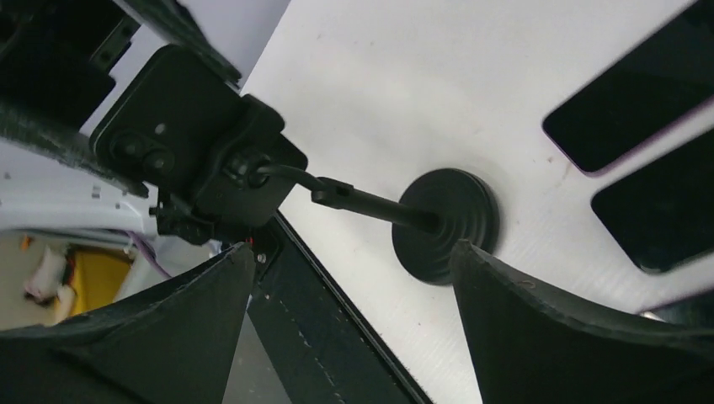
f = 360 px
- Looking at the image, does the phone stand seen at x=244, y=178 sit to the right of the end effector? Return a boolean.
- false
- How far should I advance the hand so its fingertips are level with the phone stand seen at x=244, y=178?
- 7.0 cm
